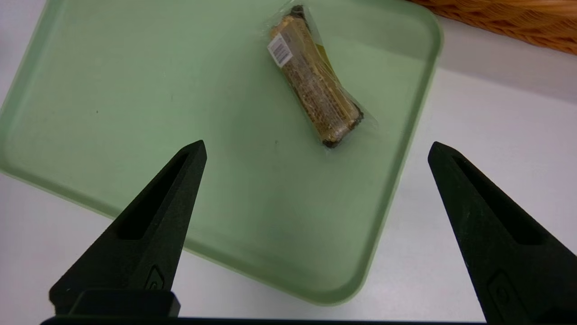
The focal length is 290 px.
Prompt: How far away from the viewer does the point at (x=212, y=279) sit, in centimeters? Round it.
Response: 26 centimeters.

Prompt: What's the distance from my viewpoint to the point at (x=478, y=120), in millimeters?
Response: 250 millimeters.

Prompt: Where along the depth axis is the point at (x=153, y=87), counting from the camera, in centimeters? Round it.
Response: 29 centimeters.

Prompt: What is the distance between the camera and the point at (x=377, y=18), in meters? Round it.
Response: 0.27 meters.

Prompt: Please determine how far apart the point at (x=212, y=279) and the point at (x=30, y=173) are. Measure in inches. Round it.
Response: 9 inches.

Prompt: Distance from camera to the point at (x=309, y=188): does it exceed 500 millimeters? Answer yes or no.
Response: No.

